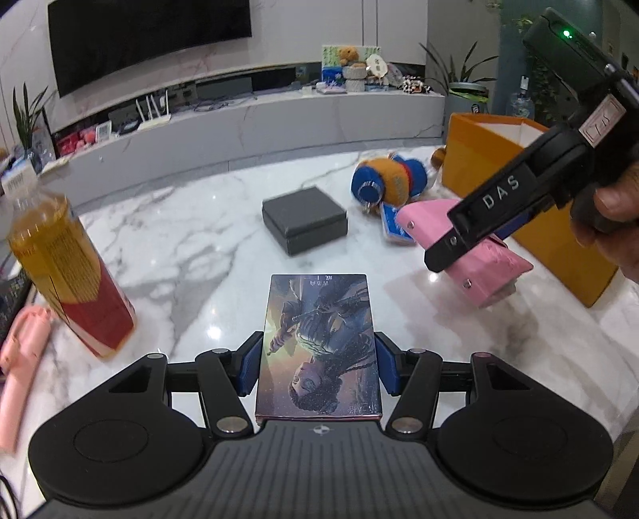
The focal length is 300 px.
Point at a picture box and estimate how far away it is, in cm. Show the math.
Pixel: (318, 343)
Edges: (262, 349), (374, 345)
Size in pixels = √((374 − 262)² + (349 − 345)²) = 112 px
Real size ≈ 5.0 cm
Distance = focal length × real size ÷ size in pixels = 300 × 5.0 ÷ 112 = 13.4 cm
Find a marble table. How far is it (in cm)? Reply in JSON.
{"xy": [180, 248], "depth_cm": 32.9}
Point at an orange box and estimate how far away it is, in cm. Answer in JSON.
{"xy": [556, 243], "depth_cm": 26.0}
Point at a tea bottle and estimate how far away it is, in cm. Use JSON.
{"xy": [68, 272], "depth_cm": 16.1}
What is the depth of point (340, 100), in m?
1.469
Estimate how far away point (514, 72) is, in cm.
169.8
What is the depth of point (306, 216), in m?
0.306
